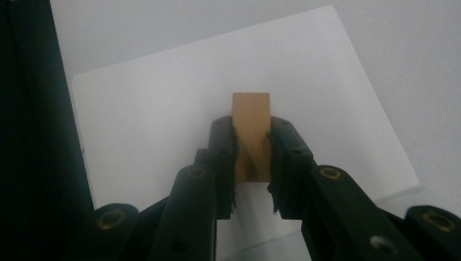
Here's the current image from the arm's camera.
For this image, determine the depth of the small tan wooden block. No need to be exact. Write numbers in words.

nine centimetres

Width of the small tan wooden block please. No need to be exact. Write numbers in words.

one centimetre

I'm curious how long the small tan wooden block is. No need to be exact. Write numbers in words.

three centimetres

